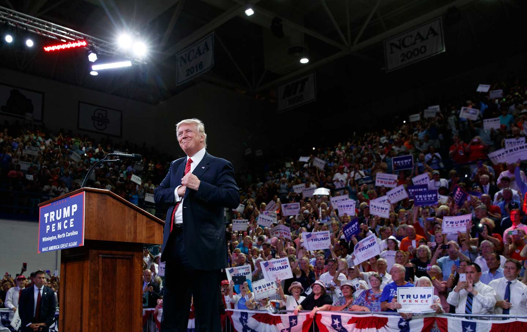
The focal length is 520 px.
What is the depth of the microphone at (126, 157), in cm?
416.2
